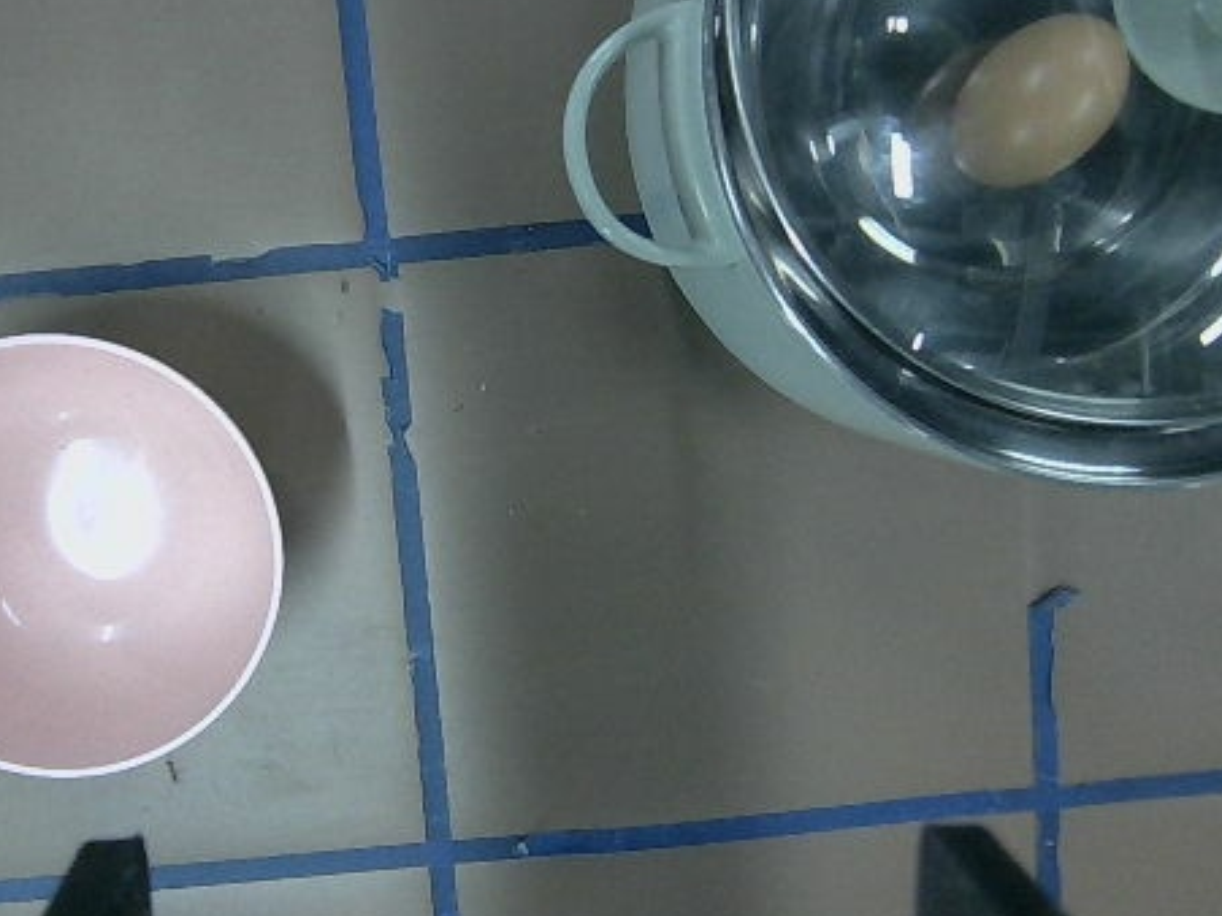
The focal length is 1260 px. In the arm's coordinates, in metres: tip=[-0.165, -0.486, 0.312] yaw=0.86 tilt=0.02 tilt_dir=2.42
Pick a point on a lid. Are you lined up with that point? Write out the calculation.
Lid: at (1001, 44)
Where the gripper would land: (466, 491)
Gap right in the image ≈ 0.172 m
Gap up in the image ≈ 0.148 m
Image right, in the arm's axes = (cos(yaw), sin(yaw)) = (cos(0.86), sin(0.86)) = (0.652, 0.758)
Image up, in the arm's axes = (-sin(yaw), cos(yaw)) = (-0.758, 0.652)
Move = gap right × image right + gap up × image up = 0.172 × (0.652, 0.758) + 0.148 × (-0.758, 0.652) = (0.000, 0.227) m
Target = tip + move = (-0.165, -0.486) + (0.000, 0.227) = (-0.165, -0.259) m
Length of the move = √(0.000² + 0.227²) = 0.227 m
Lined up (within 0.02 m)? 0.227 ≥ 0.02, so no
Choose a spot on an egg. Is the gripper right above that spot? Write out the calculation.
Egg: at (1044, 93)
Where the gripper would land: (466, 491)
Gap right in the image ≈ 0.177 m
Gap up in the image ≈ 0.130 m
Image right, in the arm's axes = (cos(yaw), sin(yaw)) = (cos(0.86), sin(0.86)) = (0.652, 0.758)
Image up, in the arm's axes = (-sin(yaw), cos(yaw)) = (-0.758, 0.652)
Move = gap right × image right + gap up × image up = 0.177 × (0.652, 0.758) + 0.130 × (-0.758, 0.652) = (0.017, 0.219) m
Target = tip + move = (-0.165, -0.486) + (0.017, 0.219) = (-0.148, -0.267) m
Length of the move = √(0.017² + 0.219²) = 0.220 m
Lined up (within 0.02 m)? 0.220 ≥ 0.02, so no
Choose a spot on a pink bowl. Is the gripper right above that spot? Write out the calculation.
Pink bowl: at (55, 532)
Where the gripper would land: (466, 491)
Gap right in the image ≈ -0.154 m
Gap up in the image ≈ -0.011 m
Image right, in the arm's axes = (cos(yaw), sin(yaw)) = (cos(0.86), sin(0.86)) = (0.652, 0.758)
Image up, in the arm's axes = (-sin(yaw), cos(yaw)) = (-0.758, 0.652)
Move = gap right × image right + gap up × image up = -0.154 × (0.652, 0.758) + (-0.011) × (-0.758, 0.652) = (-0.092, -0.124) m
Target = tip + move = (-0.165, -0.486) + (-0.092, -0.124) = (-0.257, -0.610) m
Length of the move = √((-0.092)² + (-0.124)²) = 0.154 m
Lined up (within 0.02 m)? 0.154 ≥ 0.02, so no
